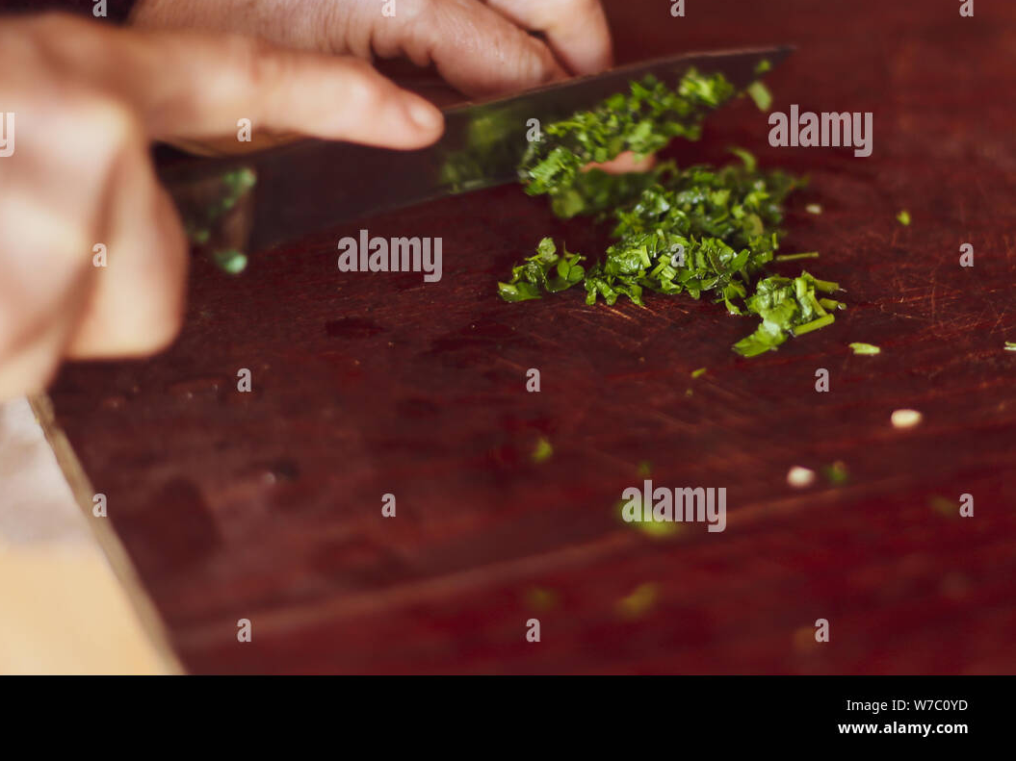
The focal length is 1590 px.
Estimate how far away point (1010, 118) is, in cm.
48.4
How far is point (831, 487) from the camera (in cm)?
33.5
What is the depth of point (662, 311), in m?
0.389
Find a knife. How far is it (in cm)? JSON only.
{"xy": [395, 175], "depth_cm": 40.5}
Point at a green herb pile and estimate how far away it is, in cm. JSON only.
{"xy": [669, 215], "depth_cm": 41.2}
